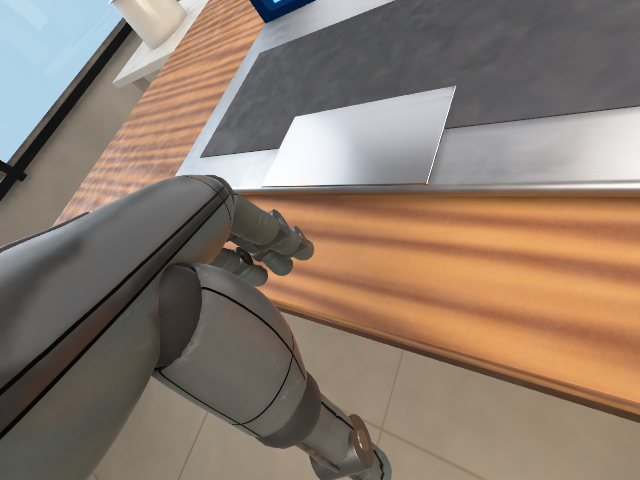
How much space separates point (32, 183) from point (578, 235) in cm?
271.6

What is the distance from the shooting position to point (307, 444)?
119mm

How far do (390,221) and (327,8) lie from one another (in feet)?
1.85

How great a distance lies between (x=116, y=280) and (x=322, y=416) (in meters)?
0.09

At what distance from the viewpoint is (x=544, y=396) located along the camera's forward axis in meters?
0.81

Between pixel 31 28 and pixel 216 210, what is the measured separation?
282.1 centimetres

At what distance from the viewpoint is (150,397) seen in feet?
5.08

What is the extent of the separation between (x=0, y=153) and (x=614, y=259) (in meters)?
2.73

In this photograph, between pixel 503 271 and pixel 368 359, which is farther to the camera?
pixel 368 359

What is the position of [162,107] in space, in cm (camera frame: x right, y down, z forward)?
(-49.2, -41.4, 104.3)

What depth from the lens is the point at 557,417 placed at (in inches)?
30.73

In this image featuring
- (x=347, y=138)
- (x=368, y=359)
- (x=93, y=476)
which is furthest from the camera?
(x=93, y=476)

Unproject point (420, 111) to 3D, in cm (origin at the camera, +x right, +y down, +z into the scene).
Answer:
(12.1, -15.5, 40.2)

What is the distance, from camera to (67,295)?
6.1 cm

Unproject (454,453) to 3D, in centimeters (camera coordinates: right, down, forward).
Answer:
(34.3, 54.5, 85.1)

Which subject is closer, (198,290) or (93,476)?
(198,290)

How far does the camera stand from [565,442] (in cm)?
75.4

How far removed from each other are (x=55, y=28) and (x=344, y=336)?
256.9 cm

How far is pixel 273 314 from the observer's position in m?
0.10

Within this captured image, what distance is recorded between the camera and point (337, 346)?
1.17 metres

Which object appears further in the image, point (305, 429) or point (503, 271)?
point (503, 271)

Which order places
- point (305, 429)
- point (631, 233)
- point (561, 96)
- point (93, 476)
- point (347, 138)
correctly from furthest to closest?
point (93, 476) > point (347, 138) > point (561, 96) > point (631, 233) > point (305, 429)

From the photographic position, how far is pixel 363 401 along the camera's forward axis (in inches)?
40.61
